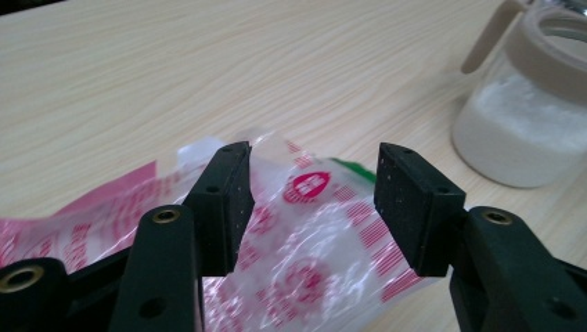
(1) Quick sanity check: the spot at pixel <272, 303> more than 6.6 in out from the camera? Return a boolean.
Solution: false
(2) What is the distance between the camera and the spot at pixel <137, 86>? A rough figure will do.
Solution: ~11 in
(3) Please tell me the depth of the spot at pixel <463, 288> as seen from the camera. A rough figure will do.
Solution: ~3 in
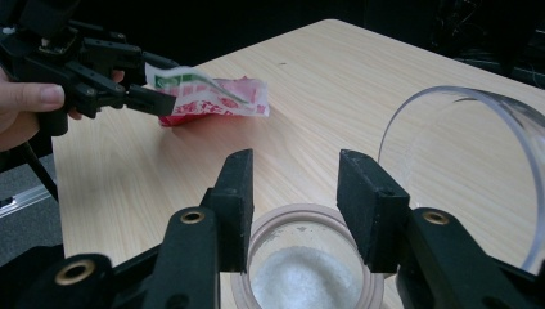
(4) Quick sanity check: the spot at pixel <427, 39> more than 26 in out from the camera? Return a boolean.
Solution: true
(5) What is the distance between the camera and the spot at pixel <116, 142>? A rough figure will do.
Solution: ~15 in
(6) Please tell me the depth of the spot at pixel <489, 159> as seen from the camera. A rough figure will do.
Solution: ~12 in
